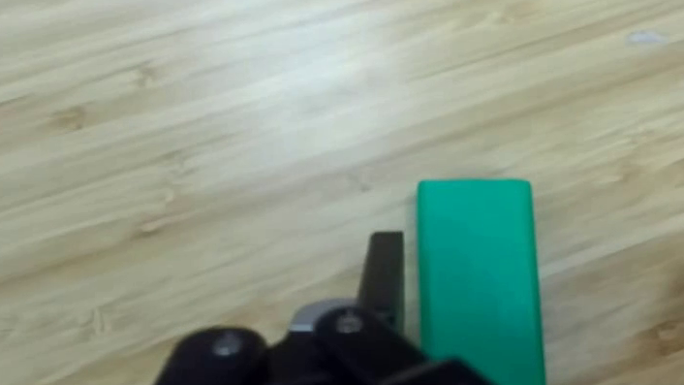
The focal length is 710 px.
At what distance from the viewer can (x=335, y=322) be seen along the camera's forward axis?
4.67 inches

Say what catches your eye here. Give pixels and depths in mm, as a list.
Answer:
- green block (480, 285): 165 mm

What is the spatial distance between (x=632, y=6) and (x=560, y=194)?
0.063m

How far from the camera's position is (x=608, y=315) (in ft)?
0.572

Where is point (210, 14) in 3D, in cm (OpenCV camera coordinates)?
(-3.5, -4.9, 20.1)

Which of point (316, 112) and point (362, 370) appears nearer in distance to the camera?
point (362, 370)

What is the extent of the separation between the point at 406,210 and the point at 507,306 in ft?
0.125

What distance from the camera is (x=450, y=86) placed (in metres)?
0.193

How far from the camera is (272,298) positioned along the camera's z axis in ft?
0.593

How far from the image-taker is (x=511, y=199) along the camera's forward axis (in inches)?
6.72

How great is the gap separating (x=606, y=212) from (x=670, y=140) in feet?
0.096

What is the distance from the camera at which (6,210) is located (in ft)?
0.622

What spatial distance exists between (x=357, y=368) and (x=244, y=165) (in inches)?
3.68

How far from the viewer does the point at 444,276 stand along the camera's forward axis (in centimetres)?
16.6

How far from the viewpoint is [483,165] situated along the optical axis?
0.187m

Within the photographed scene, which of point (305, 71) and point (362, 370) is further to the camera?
point (305, 71)

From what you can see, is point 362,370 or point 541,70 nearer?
point 362,370

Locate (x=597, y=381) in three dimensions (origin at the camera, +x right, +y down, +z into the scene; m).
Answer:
(0.063, 0.047, 0.170)
